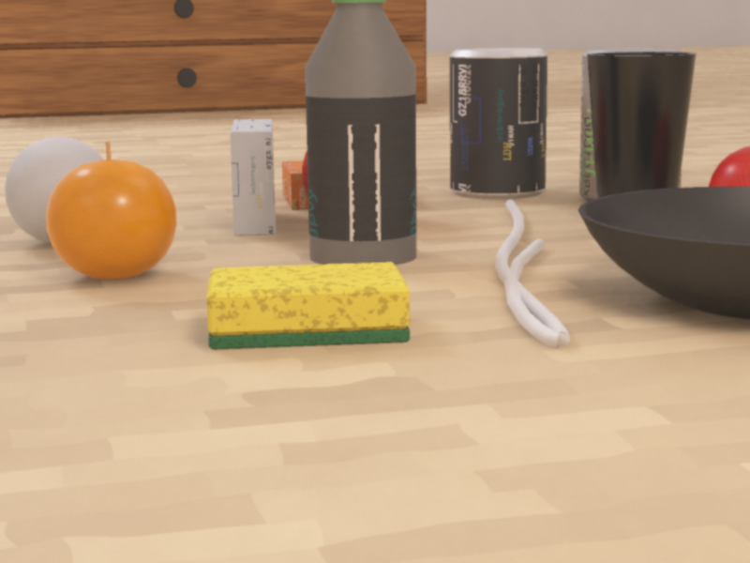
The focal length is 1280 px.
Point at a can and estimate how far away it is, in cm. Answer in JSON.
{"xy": [498, 122], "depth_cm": 94.9}
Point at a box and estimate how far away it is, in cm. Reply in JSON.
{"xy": [252, 177], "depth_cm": 81.8}
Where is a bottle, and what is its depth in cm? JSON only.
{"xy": [361, 141], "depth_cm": 70.5}
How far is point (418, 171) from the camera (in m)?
1.138
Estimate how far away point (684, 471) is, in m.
0.400
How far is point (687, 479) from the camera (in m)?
0.393
